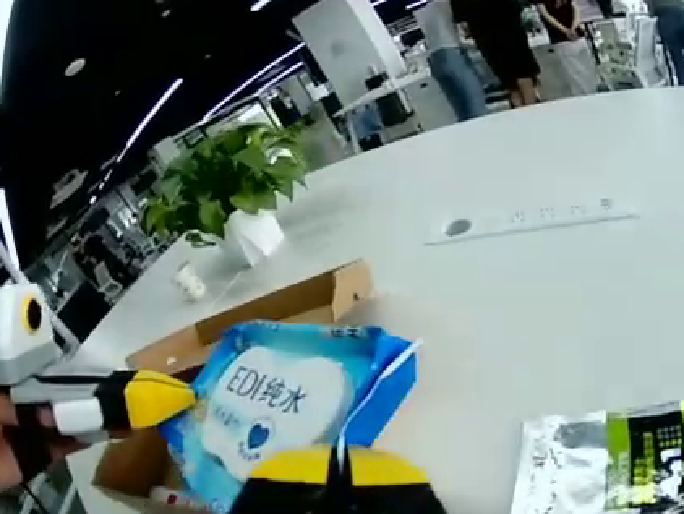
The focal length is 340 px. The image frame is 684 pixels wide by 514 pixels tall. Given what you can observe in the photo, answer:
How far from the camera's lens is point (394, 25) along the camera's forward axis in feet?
17.431

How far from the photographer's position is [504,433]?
206 millimetres

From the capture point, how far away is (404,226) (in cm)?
54.8

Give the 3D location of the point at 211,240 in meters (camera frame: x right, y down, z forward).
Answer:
(-0.295, -0.040, 0.737)

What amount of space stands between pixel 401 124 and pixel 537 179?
4.197 m

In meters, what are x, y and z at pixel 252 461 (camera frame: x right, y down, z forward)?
(-0.039, 0.087, 0.124)

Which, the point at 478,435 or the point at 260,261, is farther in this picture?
the point at 260,261

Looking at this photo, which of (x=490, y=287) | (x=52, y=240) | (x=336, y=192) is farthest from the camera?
(x=52, y=240)

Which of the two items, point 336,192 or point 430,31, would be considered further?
point 430,31

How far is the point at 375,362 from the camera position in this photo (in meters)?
0.128

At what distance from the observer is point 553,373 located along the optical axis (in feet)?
0.728

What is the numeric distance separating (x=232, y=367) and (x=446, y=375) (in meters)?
0.189

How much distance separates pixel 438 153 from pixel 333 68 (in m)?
5.295

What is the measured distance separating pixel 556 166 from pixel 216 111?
21.503ft

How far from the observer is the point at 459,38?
2175mm

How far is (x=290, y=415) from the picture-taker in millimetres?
133

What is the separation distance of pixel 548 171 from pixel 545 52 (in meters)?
2.436

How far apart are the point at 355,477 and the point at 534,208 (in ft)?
1.434

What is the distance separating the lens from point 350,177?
954 mm

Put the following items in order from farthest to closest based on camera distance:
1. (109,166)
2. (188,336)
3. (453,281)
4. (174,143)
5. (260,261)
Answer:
(174,143)
(109,166)
(260,261)
(188,336)
(453,281)

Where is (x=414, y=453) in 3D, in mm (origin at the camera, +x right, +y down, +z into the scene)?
(57, 152, 231)

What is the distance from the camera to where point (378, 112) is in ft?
13.844

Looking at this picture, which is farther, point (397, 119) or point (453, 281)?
point (397, 119)
